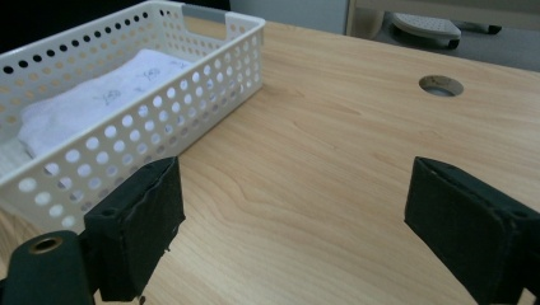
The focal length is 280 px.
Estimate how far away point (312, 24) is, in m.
1.409
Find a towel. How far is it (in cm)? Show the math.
Location: (60, 117)
Opposite edges: (19, 139), (169, 56)
Apparent span = sqrt((169 - 19)**2 + (139 - 56)**2) = 171 px
Physical span ~ 18.6 cm
Distance from the camera = focal length * physical span / apparent span = 280 * 18.6 / 171 = 30.5 cm
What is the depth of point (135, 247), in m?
0.065
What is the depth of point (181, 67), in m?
0.337
